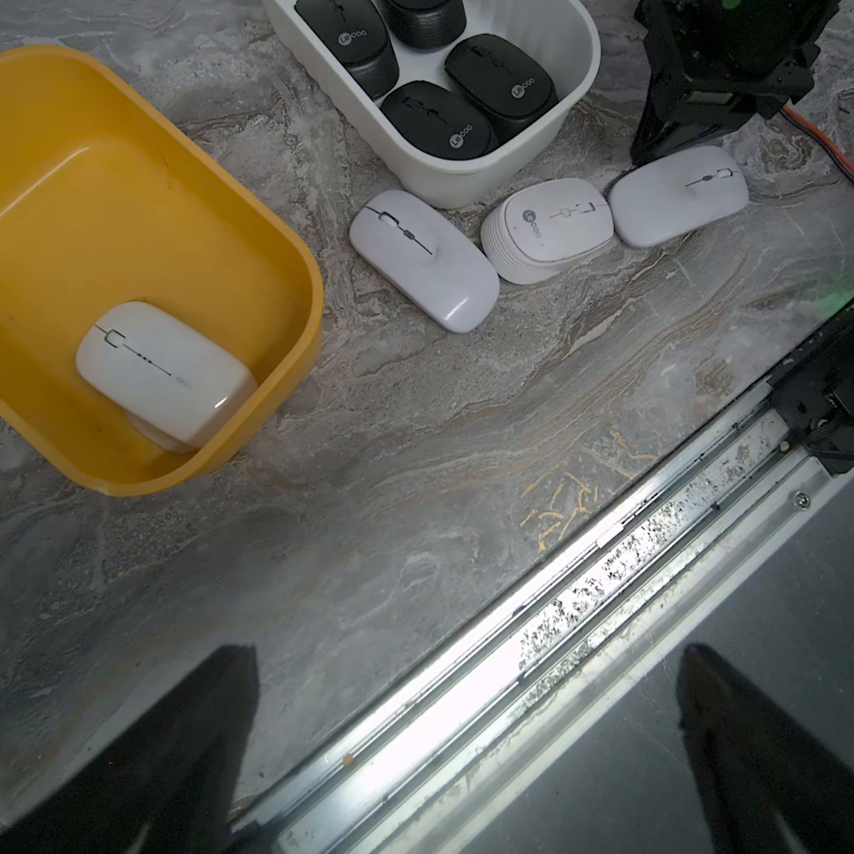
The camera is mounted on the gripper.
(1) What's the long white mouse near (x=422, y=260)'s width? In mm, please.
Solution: 55 millimeters, roughly.
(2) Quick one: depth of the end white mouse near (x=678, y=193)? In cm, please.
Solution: It's 35.9 centimeters away.
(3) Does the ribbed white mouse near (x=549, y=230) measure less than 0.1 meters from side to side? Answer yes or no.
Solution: yes
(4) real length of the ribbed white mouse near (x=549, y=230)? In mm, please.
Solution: It comes to about 97 millimeters.
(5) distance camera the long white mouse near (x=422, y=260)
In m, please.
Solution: Approximately 0.320 meters.
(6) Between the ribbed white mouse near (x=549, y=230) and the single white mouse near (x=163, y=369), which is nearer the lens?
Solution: The single white mouse is closer to the camera.
